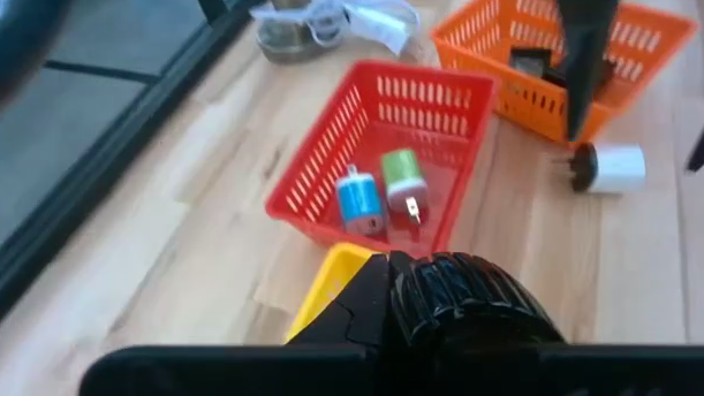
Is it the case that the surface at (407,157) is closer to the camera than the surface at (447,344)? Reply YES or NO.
NO
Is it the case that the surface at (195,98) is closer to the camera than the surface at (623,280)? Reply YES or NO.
NO
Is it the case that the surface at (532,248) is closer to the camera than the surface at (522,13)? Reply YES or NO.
YES
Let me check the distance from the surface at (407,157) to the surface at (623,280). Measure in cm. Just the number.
15.6
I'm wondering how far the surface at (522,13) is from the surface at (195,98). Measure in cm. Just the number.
33.5
